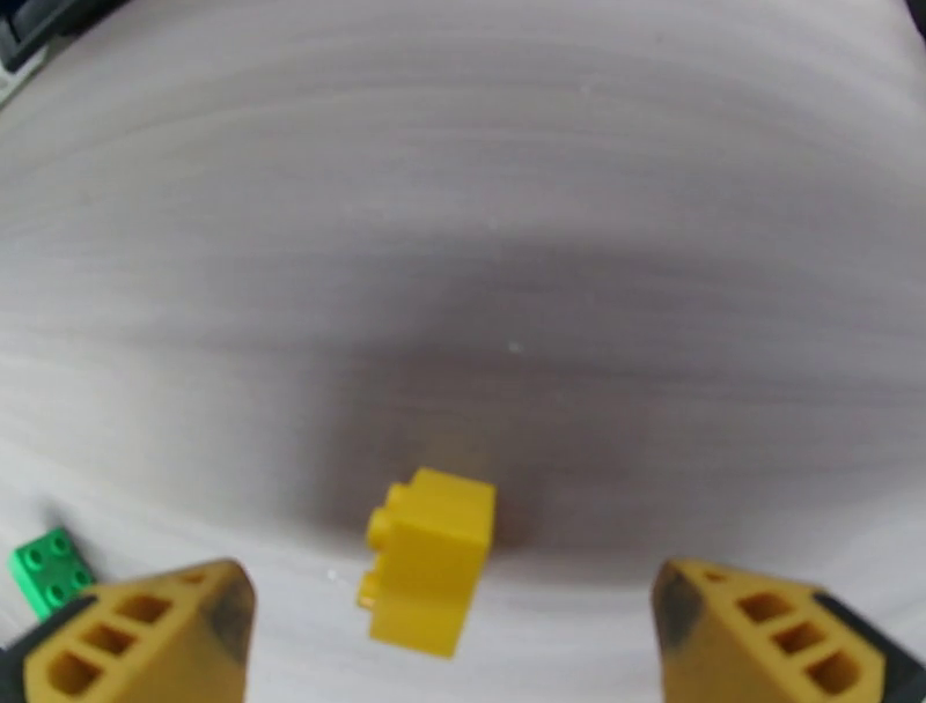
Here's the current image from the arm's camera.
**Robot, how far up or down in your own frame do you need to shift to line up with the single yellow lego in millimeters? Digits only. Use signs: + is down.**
-11

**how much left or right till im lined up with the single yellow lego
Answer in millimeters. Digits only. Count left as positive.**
8

